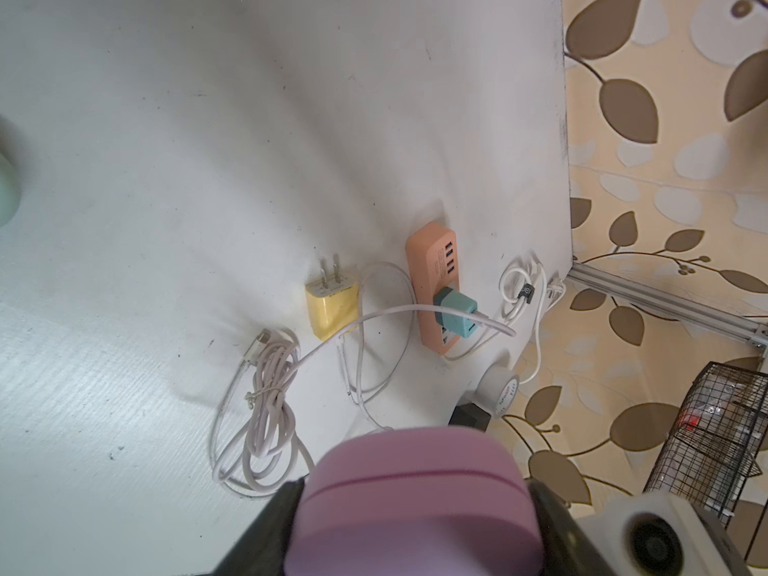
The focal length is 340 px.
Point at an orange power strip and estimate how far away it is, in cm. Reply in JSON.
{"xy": [433, 287], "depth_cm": 37.7}
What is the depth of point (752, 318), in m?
0.68
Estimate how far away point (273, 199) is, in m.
0.24
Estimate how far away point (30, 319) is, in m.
0.17
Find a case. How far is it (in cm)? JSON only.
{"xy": [413, 510], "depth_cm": 7.0}
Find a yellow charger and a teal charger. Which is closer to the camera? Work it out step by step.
Yellow charger: pixel (332, 309), depth ≈ 28.6 cm
Teal charger: pixel (454, 326), depth ≈ 38.1 cm
Comparison: 28.6 < 38.1
Closer: yellow charger
